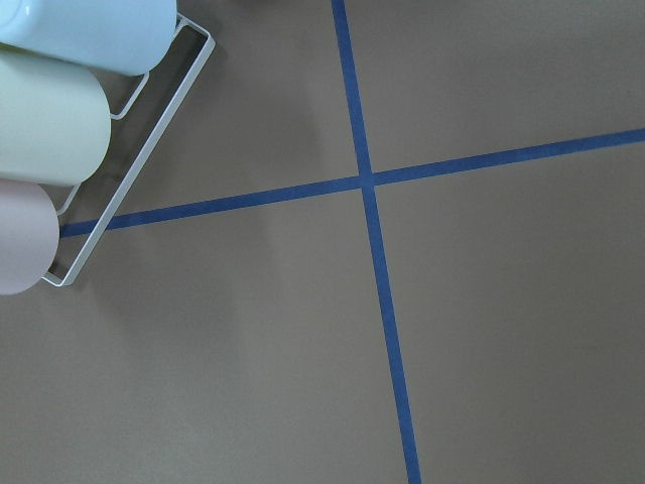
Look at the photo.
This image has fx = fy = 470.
Report the depth value at the surface at (546, 184). Use a full sentence. -> The distance from the camera to the surface at (546, 184) is 14.0 inches.
How far does the surface at (530, 27) lie from the point of view of this shot? Use a full sentence. -> Looking through the camera, the surface at (530, 27) is about 13.9 inches away.
From this vantage point, how far off is the surface at (126, 228)? Use a full sentence. -> In this image, the depth of the surface at (126, 228) is roughly 14.5 inches.
Range to the surface at (485, 170)? Use a full sentence. -> In this image, the depth of the surface at (485, 170) is roughly 14.0 inches.
How far off is the surface at (530, 27) from the surface at (126, 228)? Use a full sentence. -> The actual distance between the surface at (126, 228) and the surface at (530, 27) is close to 13.7 inches.
The surface at (61, 194) closer than 20 inches to the lens? -> Yes
Please report the distance between the lens and the surface at (428, 311). Use a full sentence. -> The depth of the surface at (428, 311) is 14.2 inches.
